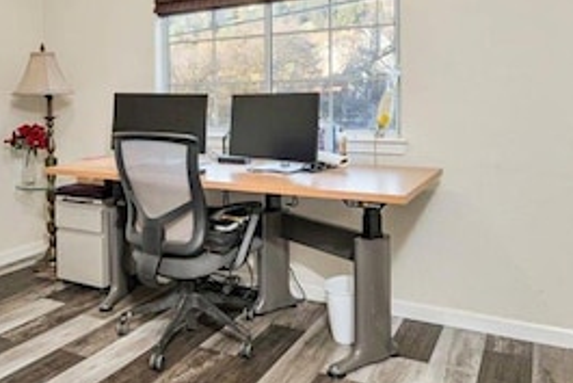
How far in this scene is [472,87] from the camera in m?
2.90

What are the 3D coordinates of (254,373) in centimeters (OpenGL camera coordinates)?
(-16, -74, -255)

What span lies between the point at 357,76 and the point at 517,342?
146 centimetres

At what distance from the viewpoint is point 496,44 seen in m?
2.83

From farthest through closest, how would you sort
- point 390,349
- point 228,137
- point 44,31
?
1. point 44,31
2. point 228,137
3. point 390,349

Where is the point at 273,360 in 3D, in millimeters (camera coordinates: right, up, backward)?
(-87, -714, -2676)

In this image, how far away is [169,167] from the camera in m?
2.39

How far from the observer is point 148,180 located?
2476mm

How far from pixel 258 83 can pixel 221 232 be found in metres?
1.14

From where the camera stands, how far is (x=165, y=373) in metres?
2.49

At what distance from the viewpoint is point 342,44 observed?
3.20 m

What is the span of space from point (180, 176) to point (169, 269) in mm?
456

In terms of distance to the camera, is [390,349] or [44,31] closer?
[390,349]

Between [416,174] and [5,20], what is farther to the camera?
[5,20]

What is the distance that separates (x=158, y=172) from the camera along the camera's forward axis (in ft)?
7.97

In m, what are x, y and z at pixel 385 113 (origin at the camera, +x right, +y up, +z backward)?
(0.48, 0.41, -2.98)

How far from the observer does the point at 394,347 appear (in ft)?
9.33

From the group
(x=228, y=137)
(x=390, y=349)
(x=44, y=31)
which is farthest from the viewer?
(x=44, y=31)

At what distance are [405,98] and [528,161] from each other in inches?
24.2

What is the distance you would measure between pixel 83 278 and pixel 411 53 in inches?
89.8

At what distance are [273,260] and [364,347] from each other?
72 centimetres

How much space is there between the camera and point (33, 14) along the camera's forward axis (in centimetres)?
383

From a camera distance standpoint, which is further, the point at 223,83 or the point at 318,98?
the point at 223,83
